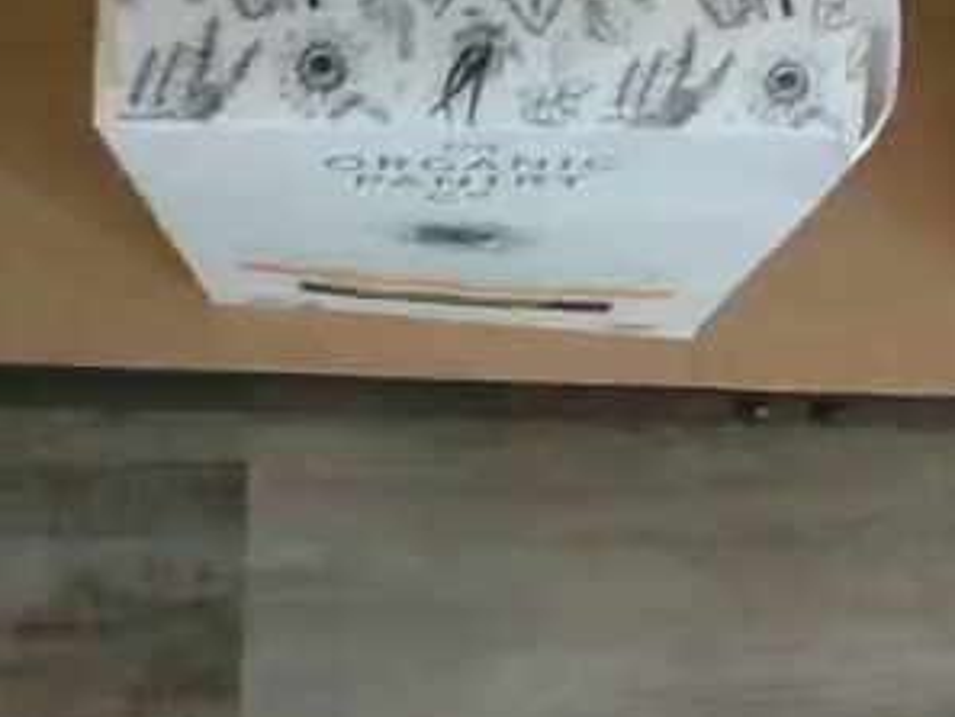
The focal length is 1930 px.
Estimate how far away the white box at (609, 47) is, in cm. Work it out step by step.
True span ≈ 12.3 cm
Edge pixels: (102, 18), (895, 64)
Span in pixels = √((895 - 102)² + (64 - 18)²) = 794 px
Depth = focal length · true span / span in pixels = 1930 · 12.3 / 794 = 29.9 cm
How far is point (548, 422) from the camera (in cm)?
54.3
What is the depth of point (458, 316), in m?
0.467
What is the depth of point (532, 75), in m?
0.297
